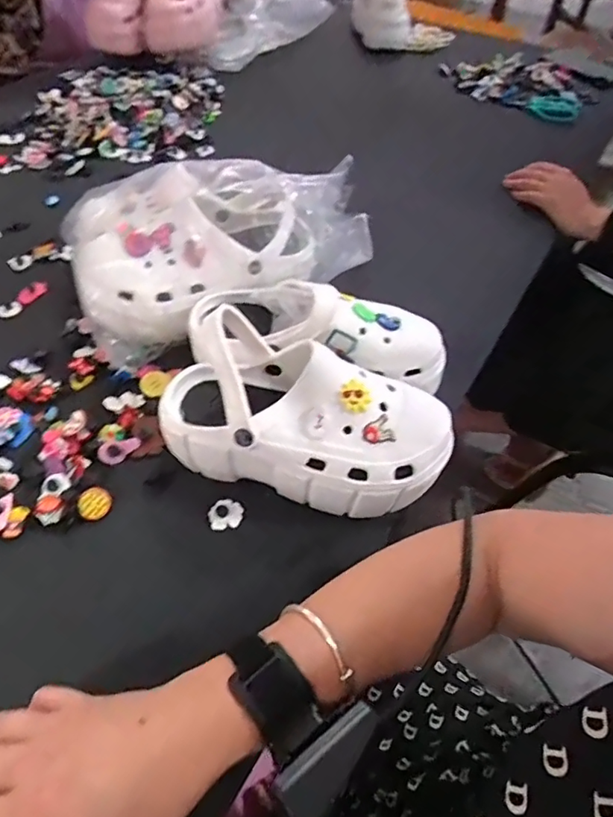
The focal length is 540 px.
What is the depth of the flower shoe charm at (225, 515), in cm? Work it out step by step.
Edges: (207, 515), (244, 515)
Real size ≈ 3.2 cm
Size in the image = 244 - 207 = 37 px
Distance = focal length * real size / size in the image = 540 * 3.2 / 37 = 46.7 cm
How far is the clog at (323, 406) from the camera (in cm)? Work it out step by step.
Edges: (175, 376), (433, 484)
Real size ≈ 23.9 cm
Size in the image = sqrt((433 - 175)^2 + (484 - 376)^2) = 280 px
Distance = focal length * real size / size in the image = 540 * 23.9 / 280 = 46.1 cm
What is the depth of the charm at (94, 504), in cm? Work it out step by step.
Edges: (76, 504), (112, 504)
Real size ≈ 3.2 cm
Size in the image = 112 - 76 = 36 px
Distance = focal length * real size / size in the image = 540 * 3.2 / 36 = 48.0 cm
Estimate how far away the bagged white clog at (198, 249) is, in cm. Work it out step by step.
Edges: (76, 292), (350, 190)
Real size ≈ 33.9 cm
Size in the image = sqrt((350 - 76)^2 + (292 - 190)^2) = 292 px
Distance = focal length * real size / size in the image = 540 * 33.9 / 292 = 62.7 cm
